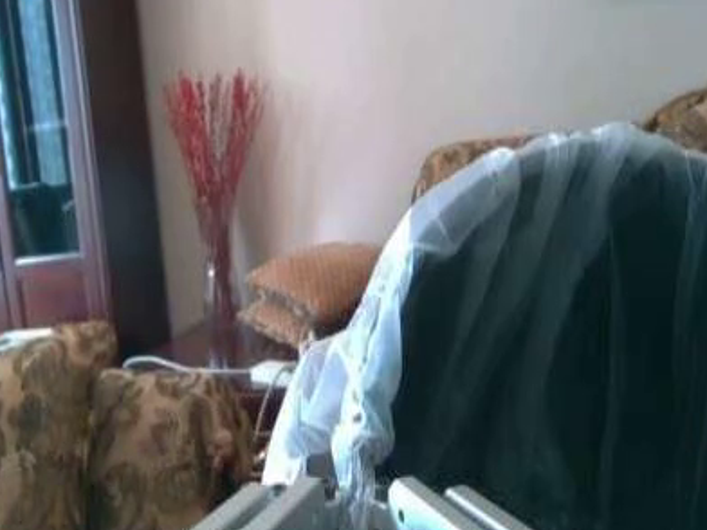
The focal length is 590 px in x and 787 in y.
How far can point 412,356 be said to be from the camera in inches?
8.09

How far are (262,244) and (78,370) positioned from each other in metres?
1.445

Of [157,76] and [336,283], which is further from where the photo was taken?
[157,76]

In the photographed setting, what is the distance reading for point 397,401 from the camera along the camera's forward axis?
0.205 metres

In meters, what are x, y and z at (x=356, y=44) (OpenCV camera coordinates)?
(0.004, -0.633, 2.248)

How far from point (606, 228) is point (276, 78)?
2.195 meters

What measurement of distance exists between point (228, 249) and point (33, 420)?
1357mm

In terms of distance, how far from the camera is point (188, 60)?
7.834 feet

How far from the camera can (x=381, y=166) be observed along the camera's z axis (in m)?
2.277

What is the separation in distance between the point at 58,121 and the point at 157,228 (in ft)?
1.692

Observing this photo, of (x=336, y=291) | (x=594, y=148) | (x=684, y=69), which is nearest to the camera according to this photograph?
(x=594, y=148)

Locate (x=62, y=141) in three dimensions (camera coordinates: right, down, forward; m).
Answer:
(-1.096, -0.349, 2.133)

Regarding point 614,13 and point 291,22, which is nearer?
point 614,13

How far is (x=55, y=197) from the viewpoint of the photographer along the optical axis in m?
2.169

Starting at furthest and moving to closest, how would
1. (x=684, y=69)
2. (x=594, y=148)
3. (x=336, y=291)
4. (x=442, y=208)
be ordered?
(x=684, y=69) > (x=336, y=291) > (x=594, y=148) > (x=442, y=208)

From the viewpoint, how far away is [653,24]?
2.049m

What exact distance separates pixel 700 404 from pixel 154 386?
3.147 ft

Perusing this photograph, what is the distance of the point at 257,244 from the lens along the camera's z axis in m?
2.406

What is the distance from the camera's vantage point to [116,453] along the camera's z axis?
3.178ft

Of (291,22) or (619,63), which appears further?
(291,22)

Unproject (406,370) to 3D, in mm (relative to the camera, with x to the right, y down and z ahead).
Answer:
(18, 27, 204)

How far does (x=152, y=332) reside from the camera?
93.99 inches

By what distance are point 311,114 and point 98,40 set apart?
82.5 centimetres
